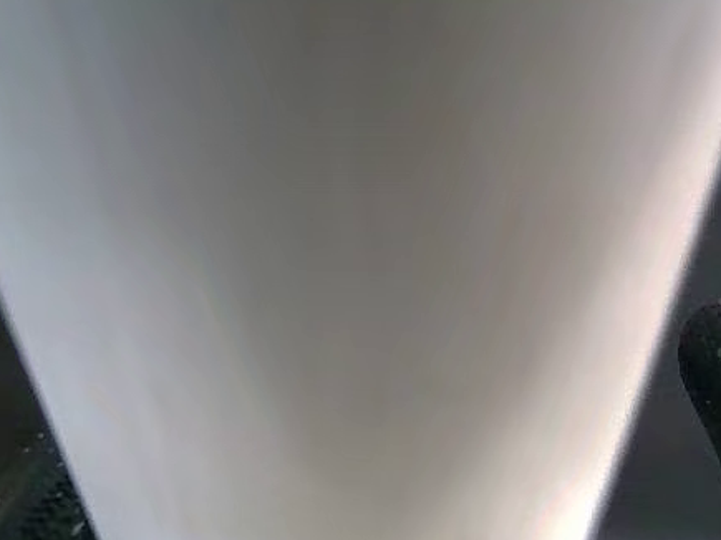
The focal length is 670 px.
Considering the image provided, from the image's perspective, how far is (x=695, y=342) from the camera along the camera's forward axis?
0.087 m

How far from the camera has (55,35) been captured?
0.046 m

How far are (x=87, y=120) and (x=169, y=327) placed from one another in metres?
0.016

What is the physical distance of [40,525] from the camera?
64 mm

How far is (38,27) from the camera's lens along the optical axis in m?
0.046

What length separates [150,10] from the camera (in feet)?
0.147

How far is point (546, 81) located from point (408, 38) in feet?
0.035

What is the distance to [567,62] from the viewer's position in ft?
0.160

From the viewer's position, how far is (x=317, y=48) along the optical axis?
0.046 m

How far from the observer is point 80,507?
67mm

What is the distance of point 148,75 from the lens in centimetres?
4.7

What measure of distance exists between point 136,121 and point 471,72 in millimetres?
24

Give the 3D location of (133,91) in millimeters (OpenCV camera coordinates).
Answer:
(-15, -12, 47)

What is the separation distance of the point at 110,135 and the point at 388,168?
0.020 meters

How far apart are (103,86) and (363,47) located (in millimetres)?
18

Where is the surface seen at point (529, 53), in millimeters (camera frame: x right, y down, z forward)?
(12, -16, 48)

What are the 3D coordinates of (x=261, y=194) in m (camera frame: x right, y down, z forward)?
(-0.007, -0.005, 0.049)
